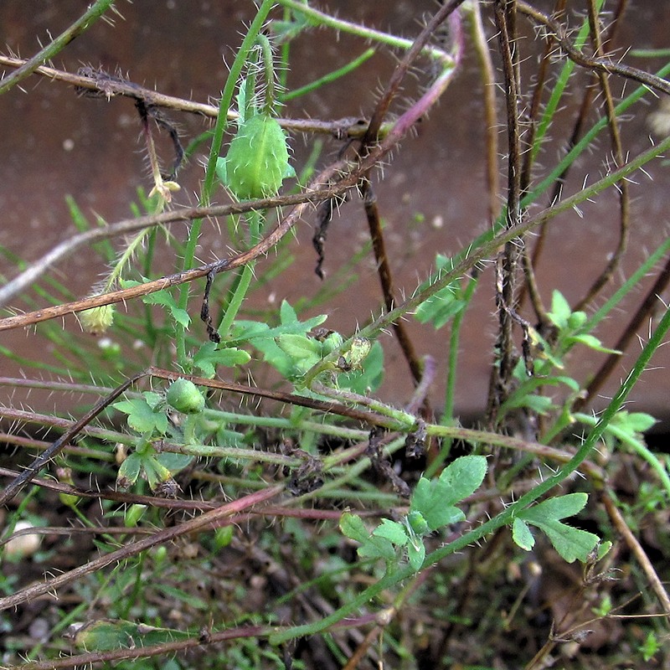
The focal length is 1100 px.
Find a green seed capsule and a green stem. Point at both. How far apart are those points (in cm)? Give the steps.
Green seed capsule: at (257, 158), depth ≈ 18.0 cm
Green stem: at (243, 280), depth ≈ 19.6 cm
Offset across the image ≈ 1.9 cm
Depth offset = 19.6 - 18.0 = 1.6 cm
Distance = √(offset across the image² + depth offset²) = √(1.9² + 1.6²) = 2.5 cm
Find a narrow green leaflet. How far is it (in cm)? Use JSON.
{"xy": [120, 635], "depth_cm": 21.5}
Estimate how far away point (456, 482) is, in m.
0.187
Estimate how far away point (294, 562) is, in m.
0.277
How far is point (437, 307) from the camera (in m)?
0.226
